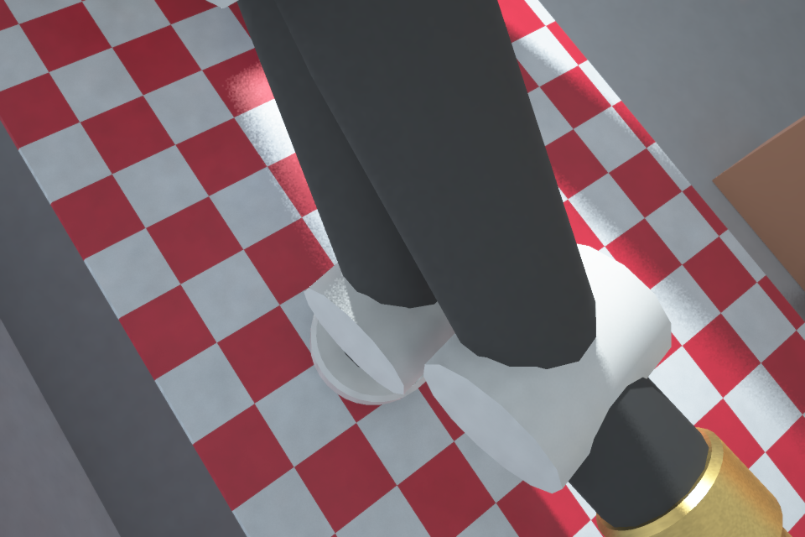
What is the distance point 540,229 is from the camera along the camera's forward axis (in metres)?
0.187

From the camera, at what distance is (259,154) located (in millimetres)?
489

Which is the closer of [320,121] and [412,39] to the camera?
[412,39]

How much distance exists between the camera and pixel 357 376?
1.345 ft

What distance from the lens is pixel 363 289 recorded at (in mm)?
270

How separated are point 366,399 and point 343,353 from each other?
0.037m

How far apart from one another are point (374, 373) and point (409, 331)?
5.4 cm

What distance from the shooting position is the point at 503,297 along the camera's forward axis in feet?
0.645

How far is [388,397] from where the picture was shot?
41.1cm

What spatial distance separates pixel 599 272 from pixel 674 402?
12.18 inches

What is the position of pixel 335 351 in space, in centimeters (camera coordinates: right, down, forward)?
(-4.9, 6.1, 41.3)

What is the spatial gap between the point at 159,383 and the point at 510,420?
11.81 inches

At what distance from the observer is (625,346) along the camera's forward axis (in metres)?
0.231

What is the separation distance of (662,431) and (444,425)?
232mm

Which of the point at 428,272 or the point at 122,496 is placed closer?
the point at 428,272

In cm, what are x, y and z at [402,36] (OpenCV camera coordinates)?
(0.0, -5.8, 14.2)

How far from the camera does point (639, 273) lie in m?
0.519

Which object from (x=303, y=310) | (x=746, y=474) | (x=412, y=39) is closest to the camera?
(x=412, y=39)

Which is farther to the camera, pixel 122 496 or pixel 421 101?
pixel 122 496

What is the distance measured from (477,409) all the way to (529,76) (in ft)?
1.397

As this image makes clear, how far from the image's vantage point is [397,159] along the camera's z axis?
6.56 inches

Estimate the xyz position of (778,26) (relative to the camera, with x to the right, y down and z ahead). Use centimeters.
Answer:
(106.0, -68.2, 158.9)

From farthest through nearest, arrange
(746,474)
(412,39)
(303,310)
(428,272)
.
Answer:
(303,310) > (746,474) > (428,272) > (412,39)
